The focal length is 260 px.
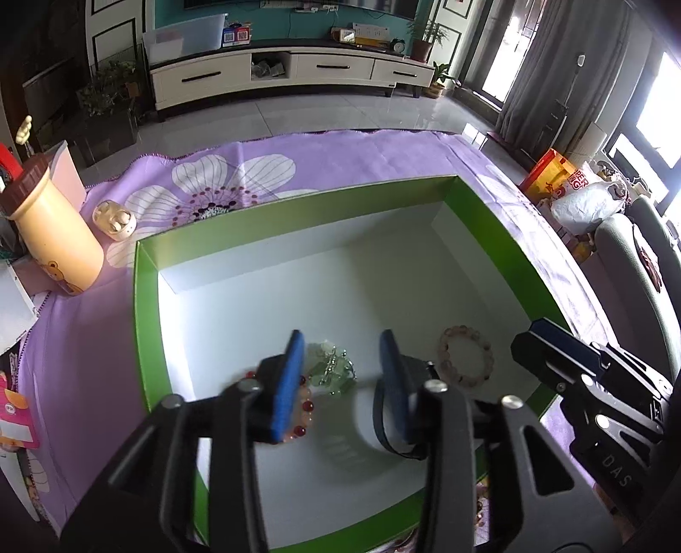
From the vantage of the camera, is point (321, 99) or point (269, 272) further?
point (321, 99)

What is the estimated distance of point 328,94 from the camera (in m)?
1.55

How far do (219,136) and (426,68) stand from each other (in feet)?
5.47

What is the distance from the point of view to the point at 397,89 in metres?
1.79

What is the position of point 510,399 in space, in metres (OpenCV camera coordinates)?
(0.056, 0.043, 0.065)

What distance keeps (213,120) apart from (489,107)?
7.934ft

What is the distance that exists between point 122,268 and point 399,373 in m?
0.26

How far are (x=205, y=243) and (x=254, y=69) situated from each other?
64.92 inches

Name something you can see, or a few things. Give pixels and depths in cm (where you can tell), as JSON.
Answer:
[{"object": "black watch", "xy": [379, 417], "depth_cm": 14.9}, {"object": "pink bead bracelet", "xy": [466, 360]}, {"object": "earbud case", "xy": [114, 221]}, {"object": "green box", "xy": [147, 323], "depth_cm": 11.8}, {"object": "brown lid", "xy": [25, 186]}]

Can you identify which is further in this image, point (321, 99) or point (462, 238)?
point (321, 99)

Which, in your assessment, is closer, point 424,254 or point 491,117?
point 424,254

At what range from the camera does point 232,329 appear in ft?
0.60

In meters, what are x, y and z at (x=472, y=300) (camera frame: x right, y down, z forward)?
(0.130, 0.031, 0.233)

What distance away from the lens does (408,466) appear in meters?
0.14

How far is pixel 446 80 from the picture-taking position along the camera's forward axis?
1.91 metres

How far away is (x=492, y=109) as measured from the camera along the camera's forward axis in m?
1.88

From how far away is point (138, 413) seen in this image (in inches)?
5.11

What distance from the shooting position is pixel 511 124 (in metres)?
1.56
